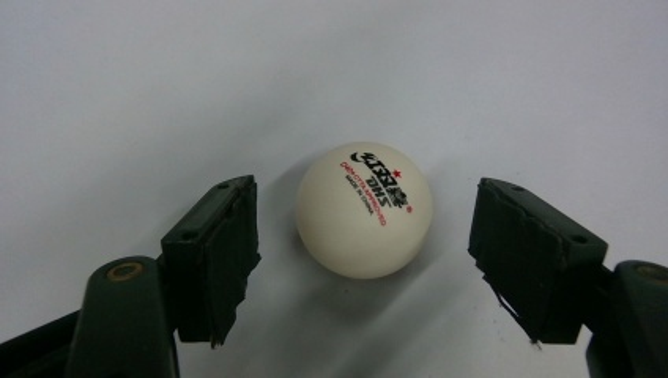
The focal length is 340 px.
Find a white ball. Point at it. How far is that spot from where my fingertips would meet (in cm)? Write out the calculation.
Where the fingertips would meet: pixel (365, 208), depth ~ 11.2 cm
White ball: pixel (364, 207), depth ~ 8.3 cm
Ahead = object depth - fingertip depth = 8.3 - 11.2 = -2.9 cm
Right of the fingertips ~ -0.3 cm
Down from the fingertips ~ -0.2 cm
Total distance = sqrt(ahead**2 + right**2 + down**2) = sqrt((-2.9)**2 + (-0.3)**2 + (-0.2)**2) = 2.9 cm
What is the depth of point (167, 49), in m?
0.130
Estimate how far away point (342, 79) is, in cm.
13.1
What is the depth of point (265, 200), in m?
0.119
